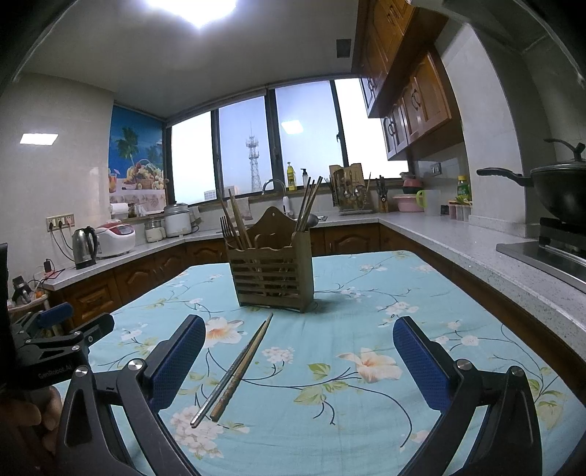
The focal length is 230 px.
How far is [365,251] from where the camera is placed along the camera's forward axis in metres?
1.405

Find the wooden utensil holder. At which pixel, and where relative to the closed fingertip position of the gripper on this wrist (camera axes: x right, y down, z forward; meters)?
[272, 272], offset (-0.045, 0.001, 0.261)

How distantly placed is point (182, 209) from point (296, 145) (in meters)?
1.255

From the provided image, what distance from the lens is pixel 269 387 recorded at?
0.684ft

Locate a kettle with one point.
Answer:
(85, 247)

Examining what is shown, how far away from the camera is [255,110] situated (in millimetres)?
2025

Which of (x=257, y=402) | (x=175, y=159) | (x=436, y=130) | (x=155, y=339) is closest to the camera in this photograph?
(x=257, y=402)

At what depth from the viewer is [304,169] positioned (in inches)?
76.38

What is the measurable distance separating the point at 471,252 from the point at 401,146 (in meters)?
1.297

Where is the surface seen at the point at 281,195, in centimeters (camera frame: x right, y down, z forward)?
(-14.5, -50.1, 197.0)

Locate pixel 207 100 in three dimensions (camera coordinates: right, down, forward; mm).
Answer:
(-1010, -1695, 1961)

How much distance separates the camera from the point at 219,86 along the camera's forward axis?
1.758m

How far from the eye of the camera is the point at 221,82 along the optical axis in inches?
66.23

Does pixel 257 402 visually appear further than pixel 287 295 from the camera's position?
No

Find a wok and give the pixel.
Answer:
[556, 190]

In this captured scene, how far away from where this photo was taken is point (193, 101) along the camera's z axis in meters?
1.912

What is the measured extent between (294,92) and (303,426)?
253.7cm

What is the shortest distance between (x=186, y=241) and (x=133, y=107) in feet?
5.583

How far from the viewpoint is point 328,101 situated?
1902 mm

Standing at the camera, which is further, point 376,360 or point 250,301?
point 250,301
